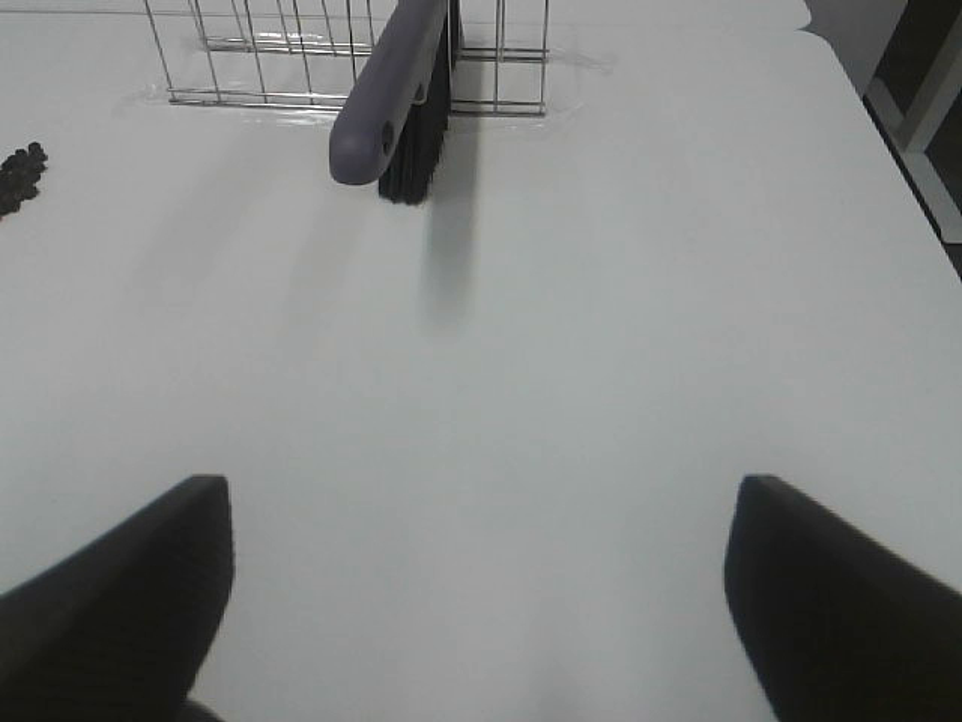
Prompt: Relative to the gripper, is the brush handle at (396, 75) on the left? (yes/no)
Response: yes

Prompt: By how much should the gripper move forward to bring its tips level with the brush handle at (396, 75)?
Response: That'd be 32.0 cm.

